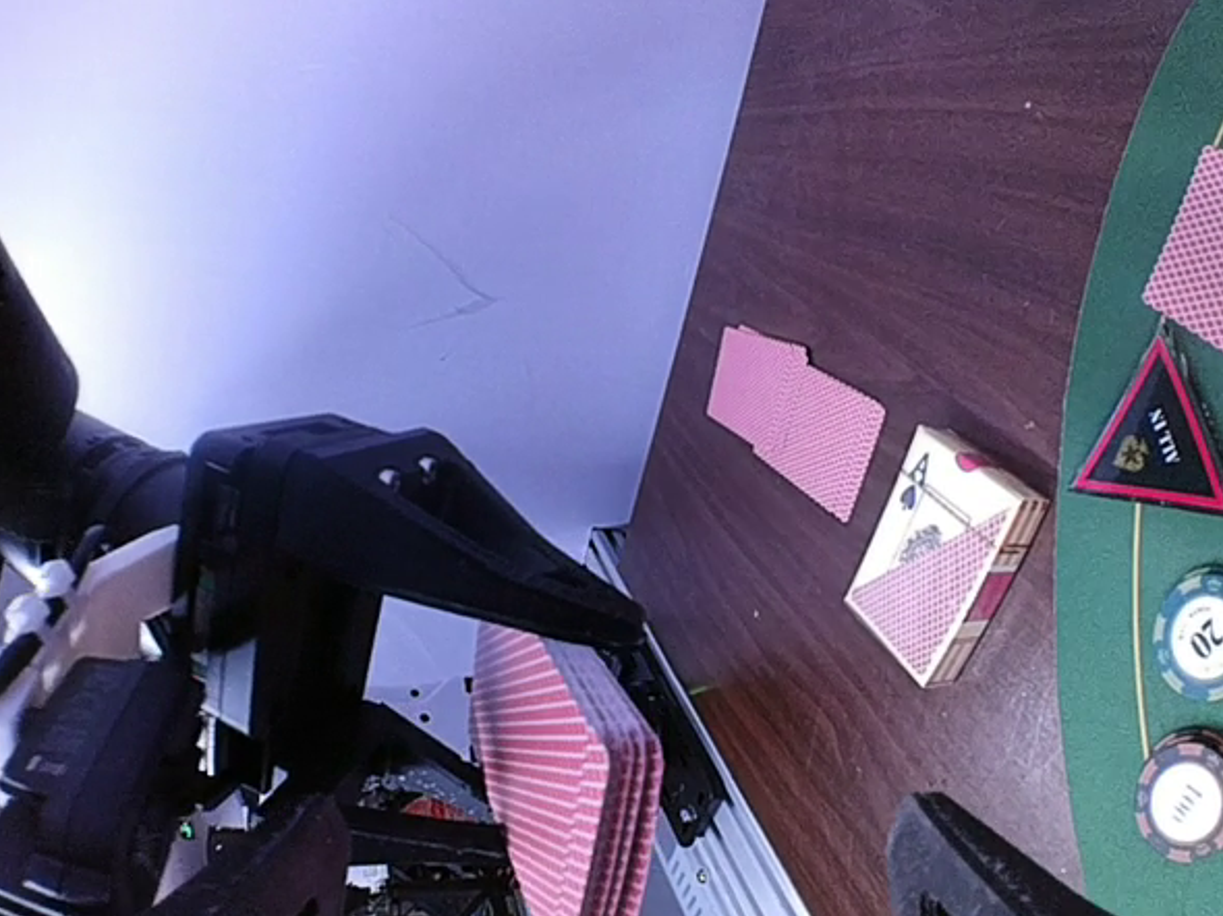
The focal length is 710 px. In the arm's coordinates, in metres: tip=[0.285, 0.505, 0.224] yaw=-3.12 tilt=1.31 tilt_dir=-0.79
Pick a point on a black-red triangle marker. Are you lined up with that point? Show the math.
Black-red triangle marker: at (1157, 454)
Where the gripper would land, going straight down: (618, 848)
Gap right in the image ≈ 0.006 m
Gap up in the image ≈ 0.084 m
Image right, in the arm's axes = (cos(yaw), sin(yaw)) = (cos(-3.12), sin(-3.12)) = (-1.000, -0.022)
Image up, in the arm's axes = (-sin(yaw), cos(yaw)) = (0.022, -1.000)
Move = gap right · image right + gap up · image up = 0.006 · (-1.000, -0.022) + 0.084 · (0.022, -1.000) = (-0.004, -0.084) m
Goal = tip + move = (0.285, 0.505) + (-0.004, -0.084) = (0.281, 0.421) m
Distance to move = √((-0.004)² + (-0.084)²) = 0.084 m
Lined up (within 0.02 m)? 0.084 ≥ 0.02, so no
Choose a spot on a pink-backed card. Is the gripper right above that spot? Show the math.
Pink-backed card: at (1203, 284)
Where the gripper would land, going straight down: (618, 848)
Gap right in the image ≈ 0.041 m
Gap up in the image ≈ 0.133 m
Image right, in the arm's axes = (cos(yaw), sin(yaw)) = (cos(-3.12), sin(-3.12)) = (-1.000, -0.022)
Image up, in the arm's axes = (-sin(yaw), cos(yaw)) = (0.022, -1.000)
Move = gap right · image right + gap up · image up = 0.041 · (-1.000, -0.022) + 0.133 · (0.022, -1.000) = (-0.038, -0.134) m
Goal = tip + move = (0.285, 0.505) + (-0.038, -0.134) = (0.247, 0.371) m
Distance to move = √((-0.038)² + (-0.134)²) = 0.139 m
Lined up (within 0.02 m)? 0.139 ≥ 0.02, so no
